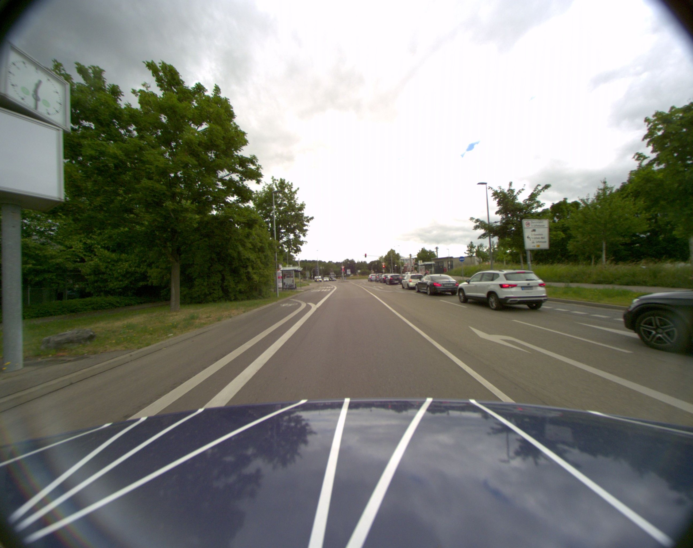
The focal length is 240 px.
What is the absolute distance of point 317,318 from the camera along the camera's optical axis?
964 cm

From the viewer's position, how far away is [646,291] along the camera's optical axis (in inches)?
493

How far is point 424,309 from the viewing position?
11.3m

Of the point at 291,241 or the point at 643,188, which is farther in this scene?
the point at 291,241

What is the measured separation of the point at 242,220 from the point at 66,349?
576cm

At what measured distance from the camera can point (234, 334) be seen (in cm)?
748

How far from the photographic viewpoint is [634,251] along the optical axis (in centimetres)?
2156

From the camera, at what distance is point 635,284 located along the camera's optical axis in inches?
545

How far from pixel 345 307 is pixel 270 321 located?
422 centimetres

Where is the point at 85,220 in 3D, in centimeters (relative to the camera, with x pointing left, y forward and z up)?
(969, 900, 209)

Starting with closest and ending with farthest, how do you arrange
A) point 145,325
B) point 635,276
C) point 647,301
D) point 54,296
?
point 145,325
point 647,301
point 635,276
point 54,296

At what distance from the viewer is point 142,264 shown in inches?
687

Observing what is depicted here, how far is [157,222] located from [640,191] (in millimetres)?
16381

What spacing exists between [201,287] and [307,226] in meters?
12.5

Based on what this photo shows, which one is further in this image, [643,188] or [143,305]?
[143,305]

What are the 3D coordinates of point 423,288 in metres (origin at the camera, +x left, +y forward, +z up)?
(-5.60, 17.90, -0.90)

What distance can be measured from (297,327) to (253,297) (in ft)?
28.8

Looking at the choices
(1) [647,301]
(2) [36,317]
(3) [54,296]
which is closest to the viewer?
(1) [647,301]

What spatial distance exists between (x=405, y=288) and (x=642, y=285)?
49.9ft

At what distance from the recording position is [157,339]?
643 centimetres

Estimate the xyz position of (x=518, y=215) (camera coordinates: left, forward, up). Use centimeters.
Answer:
(-1080, 1541, 388)

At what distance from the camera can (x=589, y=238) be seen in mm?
20110

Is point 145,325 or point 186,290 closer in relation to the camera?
point 145,325
